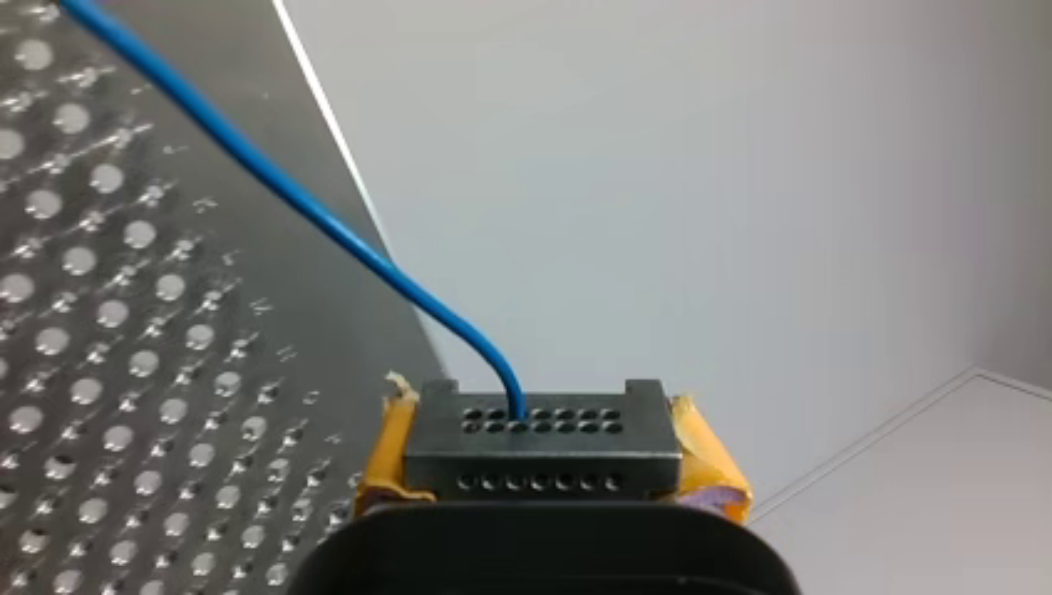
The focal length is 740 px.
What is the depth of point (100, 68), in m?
0.233
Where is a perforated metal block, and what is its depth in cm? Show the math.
Location: (594, 447)
Edges: (410, 440), (676, 440)
Size in the image = 676 − 410 = 266 px
Actual size ≈ 4.0 cm
Distance from the camera = focal length × actual size ÷ size in the image = 740 × 4.0 ÷ 266 = 11.1 cm
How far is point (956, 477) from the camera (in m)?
1.218
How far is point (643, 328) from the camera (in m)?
1.138
